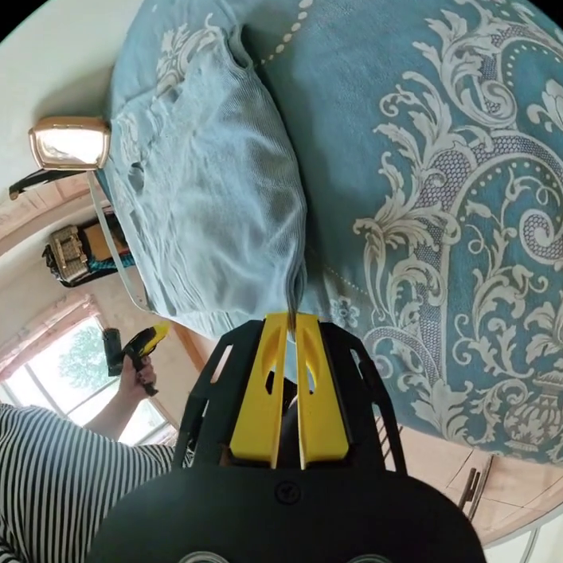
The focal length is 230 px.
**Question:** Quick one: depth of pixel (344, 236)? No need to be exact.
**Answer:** That's 298 millimeters.

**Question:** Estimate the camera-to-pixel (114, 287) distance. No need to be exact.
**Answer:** Roughly 3814 millimeters from the viewpoint.

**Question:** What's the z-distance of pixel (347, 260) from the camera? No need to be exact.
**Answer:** 308 millimeters.

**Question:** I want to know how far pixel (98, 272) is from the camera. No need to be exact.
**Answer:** It's roughly 2996 millimeters from the lens.

